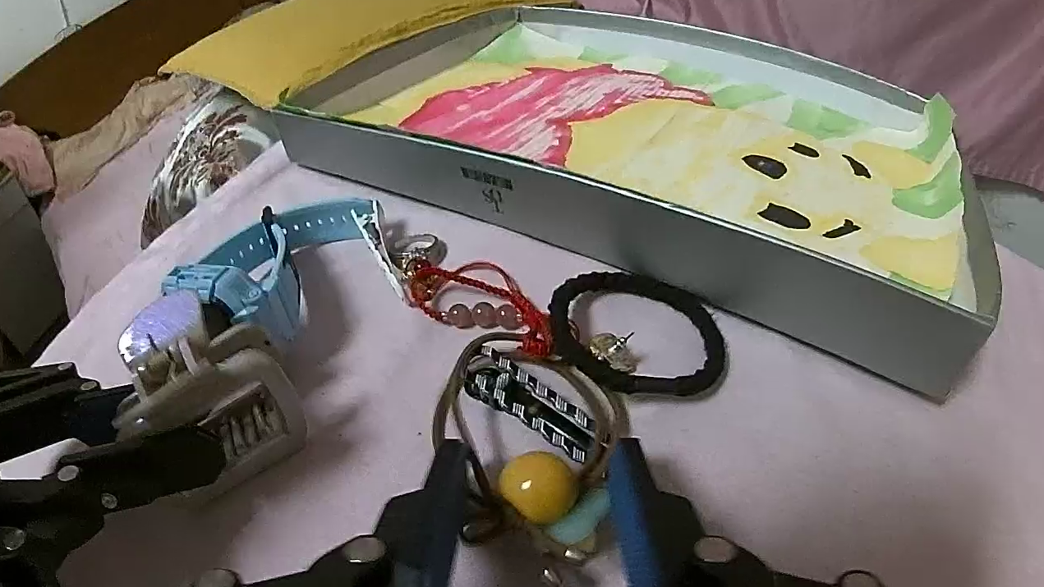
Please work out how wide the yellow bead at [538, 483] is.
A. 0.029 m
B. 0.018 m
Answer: B
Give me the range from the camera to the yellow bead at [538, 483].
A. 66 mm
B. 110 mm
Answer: B
